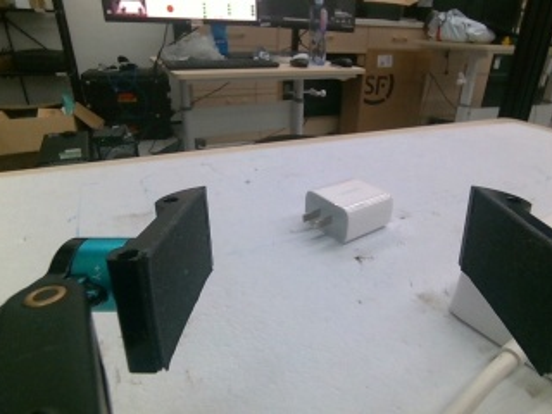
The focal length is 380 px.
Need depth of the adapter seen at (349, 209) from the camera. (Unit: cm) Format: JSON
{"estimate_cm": 26}
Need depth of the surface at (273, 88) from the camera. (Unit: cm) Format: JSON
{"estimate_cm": 234}
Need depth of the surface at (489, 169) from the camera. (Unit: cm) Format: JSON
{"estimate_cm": 40}
